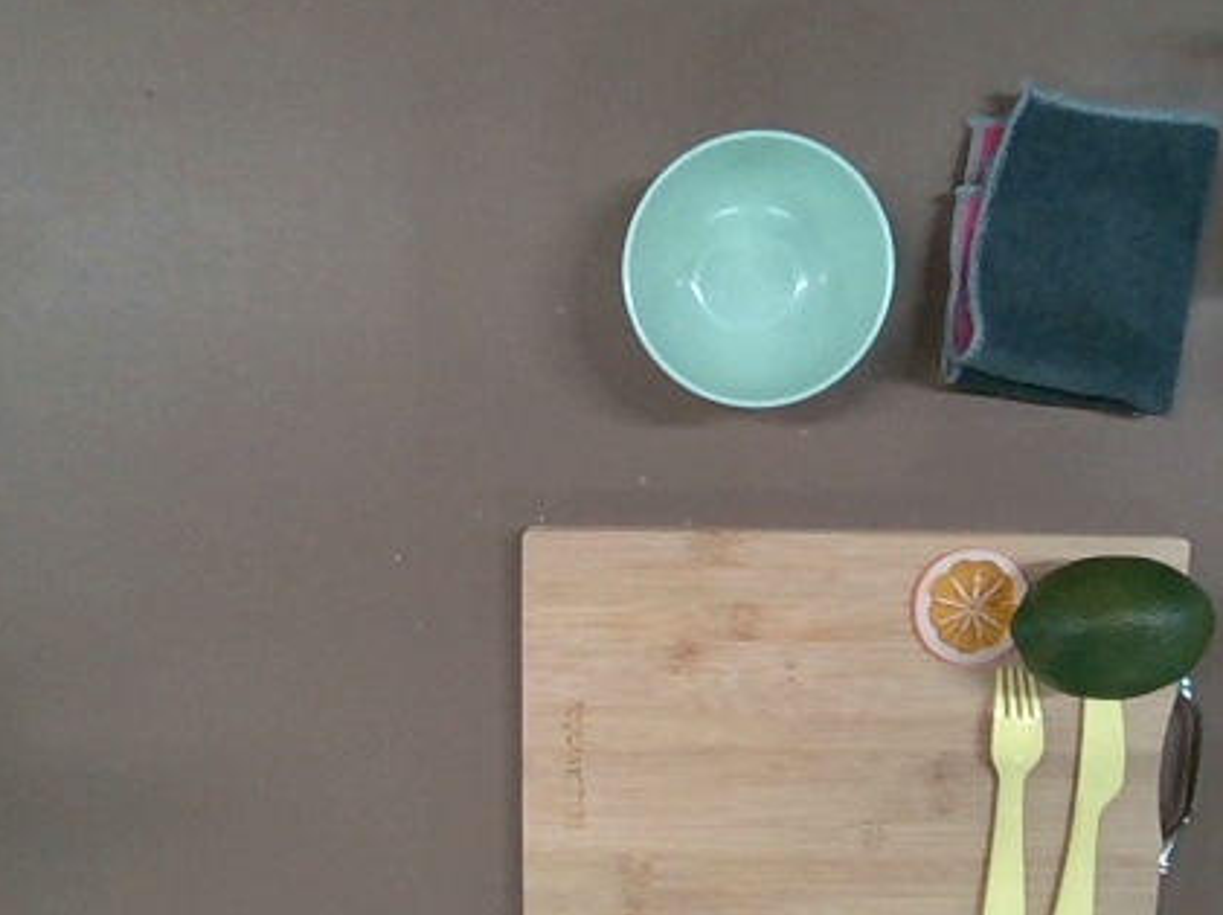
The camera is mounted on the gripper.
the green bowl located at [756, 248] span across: 12.1 cm
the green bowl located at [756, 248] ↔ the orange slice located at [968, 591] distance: 19.6 cm
